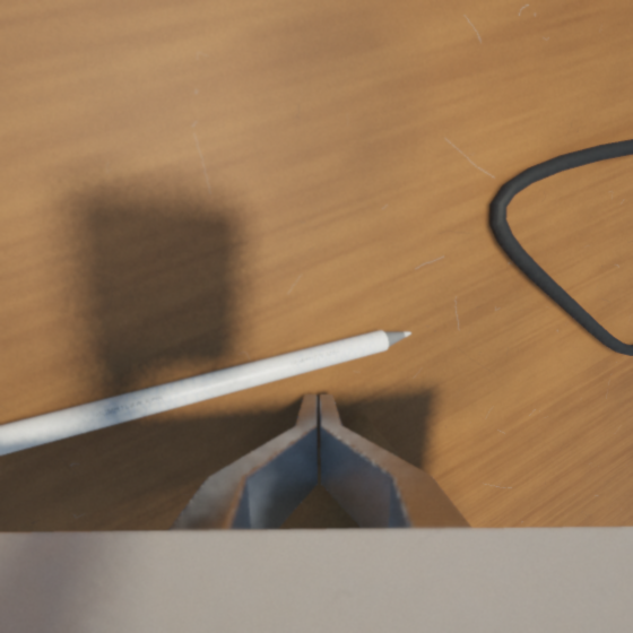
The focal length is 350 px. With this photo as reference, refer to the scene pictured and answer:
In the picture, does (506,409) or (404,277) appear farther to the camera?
(506,409)

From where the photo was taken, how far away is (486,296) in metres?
0.135

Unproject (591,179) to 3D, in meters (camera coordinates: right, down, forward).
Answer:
(0.108, -0.054, 0.136)

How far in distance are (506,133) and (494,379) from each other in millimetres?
97

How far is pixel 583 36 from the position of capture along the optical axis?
11.5 centimetres

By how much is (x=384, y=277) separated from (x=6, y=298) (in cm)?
10.1

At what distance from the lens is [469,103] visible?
10.7 cm

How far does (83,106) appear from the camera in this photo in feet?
0.245

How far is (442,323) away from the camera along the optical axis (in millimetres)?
131

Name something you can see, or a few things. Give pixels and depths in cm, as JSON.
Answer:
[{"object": "pen", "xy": [187, 391], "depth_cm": 9.6}]

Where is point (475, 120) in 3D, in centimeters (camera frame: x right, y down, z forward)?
(5.0, -6.2, 11.0)

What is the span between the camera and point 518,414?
166 mm

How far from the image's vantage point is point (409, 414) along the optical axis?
5.50 inches

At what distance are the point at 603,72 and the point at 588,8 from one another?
2.1 cm

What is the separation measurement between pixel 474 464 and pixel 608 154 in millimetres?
139

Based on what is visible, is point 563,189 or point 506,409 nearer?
point 563,189

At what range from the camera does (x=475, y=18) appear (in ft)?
0.327

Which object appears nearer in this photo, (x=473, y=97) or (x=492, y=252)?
(x=473, y=97)
